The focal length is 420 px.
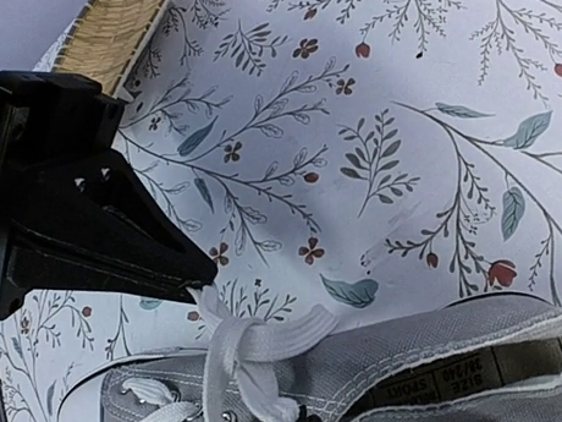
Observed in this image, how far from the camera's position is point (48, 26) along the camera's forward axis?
540mm

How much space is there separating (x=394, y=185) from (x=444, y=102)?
0.163ft

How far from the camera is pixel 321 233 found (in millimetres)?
198

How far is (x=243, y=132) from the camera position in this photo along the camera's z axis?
0.806 ft

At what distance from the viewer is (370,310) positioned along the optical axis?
17.3 centimetres

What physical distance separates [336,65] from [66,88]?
0.487 feet

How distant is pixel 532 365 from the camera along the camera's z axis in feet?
0.346

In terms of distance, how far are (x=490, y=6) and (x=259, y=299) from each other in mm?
202

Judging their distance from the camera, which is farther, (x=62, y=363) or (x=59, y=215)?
(x=62, y=363)

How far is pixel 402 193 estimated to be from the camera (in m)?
0.184

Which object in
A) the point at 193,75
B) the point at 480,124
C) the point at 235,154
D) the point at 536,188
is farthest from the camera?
the point at 193,75

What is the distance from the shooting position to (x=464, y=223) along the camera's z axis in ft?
0.542

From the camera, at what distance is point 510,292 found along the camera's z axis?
0.480 ft

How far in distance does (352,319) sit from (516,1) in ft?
0.626

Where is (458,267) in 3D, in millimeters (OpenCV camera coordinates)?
(73, 23, 161)

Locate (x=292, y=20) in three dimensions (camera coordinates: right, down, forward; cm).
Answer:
(0.7, -12.9, 26.2)

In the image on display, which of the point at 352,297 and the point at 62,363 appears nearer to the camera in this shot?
the point at 352,297

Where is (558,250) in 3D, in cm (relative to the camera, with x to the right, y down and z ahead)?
(11.2, 1.5, 14.1)

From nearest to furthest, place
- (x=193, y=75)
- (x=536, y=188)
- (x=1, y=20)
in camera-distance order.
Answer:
(x=536, y=188) → (x=193, y=75) → (x=1, y=20)

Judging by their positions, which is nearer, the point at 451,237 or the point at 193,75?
the point at 451,237

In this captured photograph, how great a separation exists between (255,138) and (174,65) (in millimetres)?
125

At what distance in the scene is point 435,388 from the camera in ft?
0.359

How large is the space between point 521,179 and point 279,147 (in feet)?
0.417
